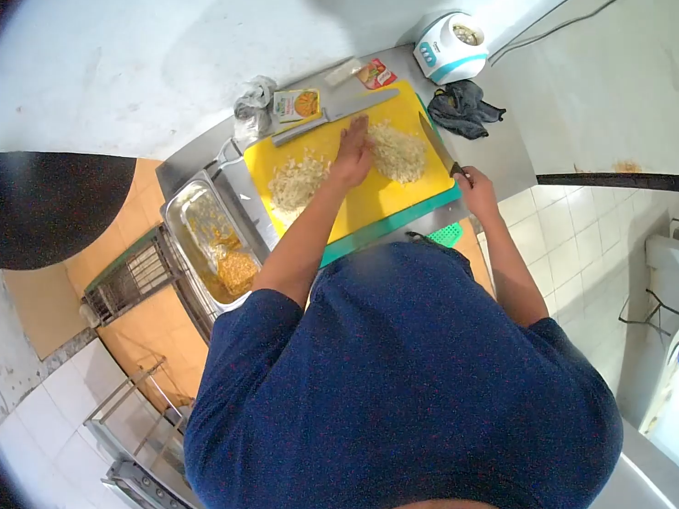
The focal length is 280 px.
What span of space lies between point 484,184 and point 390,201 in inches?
8.80

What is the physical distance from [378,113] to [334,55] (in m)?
0.178

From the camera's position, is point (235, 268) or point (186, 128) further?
point (235, 268)

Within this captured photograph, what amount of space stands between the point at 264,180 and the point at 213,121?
0.209 meters

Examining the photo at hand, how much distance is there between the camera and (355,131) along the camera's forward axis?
1.952 ft

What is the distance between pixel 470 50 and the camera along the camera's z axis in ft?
1.501

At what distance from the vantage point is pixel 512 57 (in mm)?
624

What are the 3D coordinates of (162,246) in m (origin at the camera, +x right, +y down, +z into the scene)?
(-1.060, -0.039, 1.440)

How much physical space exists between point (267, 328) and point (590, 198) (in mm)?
2239

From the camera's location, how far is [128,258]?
1474mm

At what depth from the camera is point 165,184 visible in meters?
0.650

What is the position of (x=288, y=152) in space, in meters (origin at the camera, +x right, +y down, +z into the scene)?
(-0.123, -0.234, 0.618)

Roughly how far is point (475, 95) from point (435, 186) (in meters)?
0.281

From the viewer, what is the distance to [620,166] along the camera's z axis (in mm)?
481

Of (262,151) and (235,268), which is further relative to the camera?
(235,268)

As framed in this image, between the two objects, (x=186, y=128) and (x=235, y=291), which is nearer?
(x=186, y=128)

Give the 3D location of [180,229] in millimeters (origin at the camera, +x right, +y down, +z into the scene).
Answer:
(-429, -64, 669)

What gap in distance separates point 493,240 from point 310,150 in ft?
1.449

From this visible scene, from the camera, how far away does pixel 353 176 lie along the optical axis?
1.823 feet

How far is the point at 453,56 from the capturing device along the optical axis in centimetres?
47.2

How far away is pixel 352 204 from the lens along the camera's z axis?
656mm
